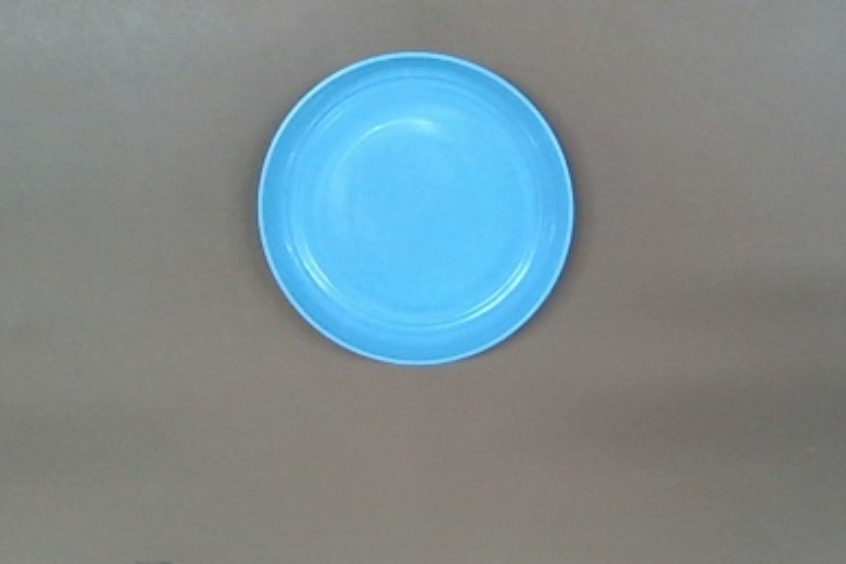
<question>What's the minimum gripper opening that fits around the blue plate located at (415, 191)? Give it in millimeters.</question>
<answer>approximately 199 mm</answer>
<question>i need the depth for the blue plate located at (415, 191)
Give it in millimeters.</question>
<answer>approximately 546 mm</answer>
